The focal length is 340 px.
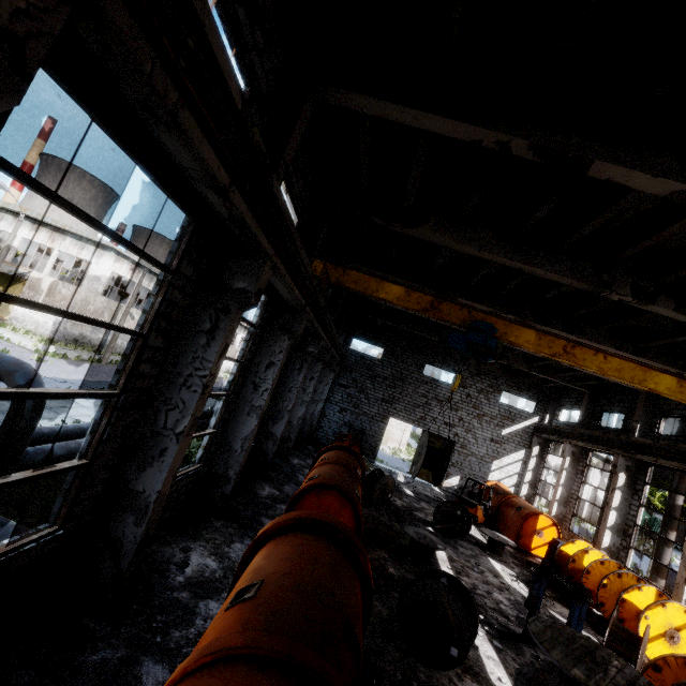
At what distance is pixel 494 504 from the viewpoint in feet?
70.8

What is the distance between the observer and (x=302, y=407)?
19.0 metres

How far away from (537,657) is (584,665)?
20.8 feet

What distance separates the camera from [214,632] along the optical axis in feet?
12.2

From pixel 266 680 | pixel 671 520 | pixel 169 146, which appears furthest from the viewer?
pixel 671 520

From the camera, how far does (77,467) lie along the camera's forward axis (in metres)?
4.89

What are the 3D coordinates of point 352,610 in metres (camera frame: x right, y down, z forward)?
(0.13, 3.67, 4.71)

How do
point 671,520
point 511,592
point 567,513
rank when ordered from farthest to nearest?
point 567,513, point 671,520, point 511,592

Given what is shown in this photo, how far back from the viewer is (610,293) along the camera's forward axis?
10.3 meters

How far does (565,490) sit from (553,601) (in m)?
11.1

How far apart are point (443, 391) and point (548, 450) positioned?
8680mm

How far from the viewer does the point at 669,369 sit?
14266 millimetres

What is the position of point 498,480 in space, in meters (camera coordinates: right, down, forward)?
(12.08, 10.67, 26.56)

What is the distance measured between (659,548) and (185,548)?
20930mm

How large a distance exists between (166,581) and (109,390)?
13.9 feet

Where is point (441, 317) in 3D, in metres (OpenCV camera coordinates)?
(3.33, -0.85, 11.63)

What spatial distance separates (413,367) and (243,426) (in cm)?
2004

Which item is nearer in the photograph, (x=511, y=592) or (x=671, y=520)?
(x=511, y=592)

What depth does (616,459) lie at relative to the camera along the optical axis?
1786 cm

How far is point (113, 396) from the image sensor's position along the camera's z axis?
200 inches

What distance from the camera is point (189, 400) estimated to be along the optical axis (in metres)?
5.91

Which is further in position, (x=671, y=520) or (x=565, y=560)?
(x=671, y=520)
